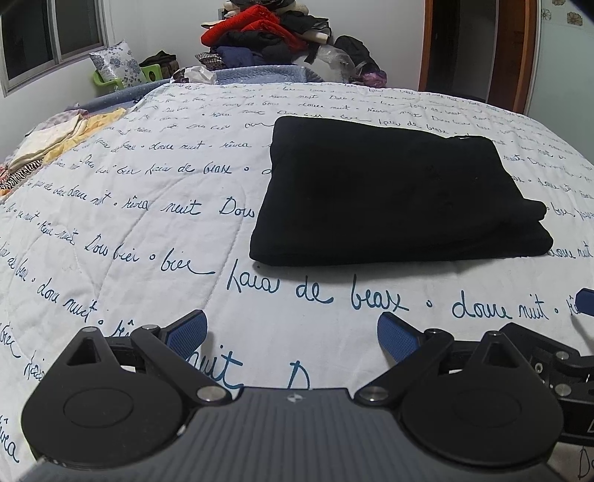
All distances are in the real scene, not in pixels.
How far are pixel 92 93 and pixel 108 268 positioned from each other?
239.4 cm

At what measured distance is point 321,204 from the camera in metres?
0.192

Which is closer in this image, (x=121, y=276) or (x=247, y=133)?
(x=121, y=276)

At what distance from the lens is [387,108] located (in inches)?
17.87

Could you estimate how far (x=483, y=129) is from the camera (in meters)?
0.393

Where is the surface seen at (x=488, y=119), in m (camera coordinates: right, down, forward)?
(0.421, -0.281, 0.441)

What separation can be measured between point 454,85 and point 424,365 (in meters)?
4.233

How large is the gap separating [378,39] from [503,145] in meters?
2.095

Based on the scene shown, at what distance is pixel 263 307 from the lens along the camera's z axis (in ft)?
0.556

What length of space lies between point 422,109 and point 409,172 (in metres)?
0.350

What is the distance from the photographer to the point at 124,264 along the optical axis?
20.0 centimetres

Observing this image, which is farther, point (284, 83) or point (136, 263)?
point (284, 83)

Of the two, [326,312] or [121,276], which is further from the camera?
[121,276]

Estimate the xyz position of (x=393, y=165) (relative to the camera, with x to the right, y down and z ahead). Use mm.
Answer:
(90, -76, 230)

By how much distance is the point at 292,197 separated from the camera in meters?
0.194

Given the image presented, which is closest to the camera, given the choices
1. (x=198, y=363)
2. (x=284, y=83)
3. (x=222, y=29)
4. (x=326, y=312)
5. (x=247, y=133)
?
(x=198, y=363)

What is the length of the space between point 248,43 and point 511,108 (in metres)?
1.953

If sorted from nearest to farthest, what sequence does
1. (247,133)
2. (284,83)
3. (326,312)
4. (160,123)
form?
(326,312) → (247,133) → (160,123) → (284,83)

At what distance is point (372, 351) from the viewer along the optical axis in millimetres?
145

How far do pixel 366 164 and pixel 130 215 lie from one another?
23.4 centimetres

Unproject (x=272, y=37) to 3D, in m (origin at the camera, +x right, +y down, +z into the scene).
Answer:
(-0.137, -1.334, 1.359)

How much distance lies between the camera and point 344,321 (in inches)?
6.29

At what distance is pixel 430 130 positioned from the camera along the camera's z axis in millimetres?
370
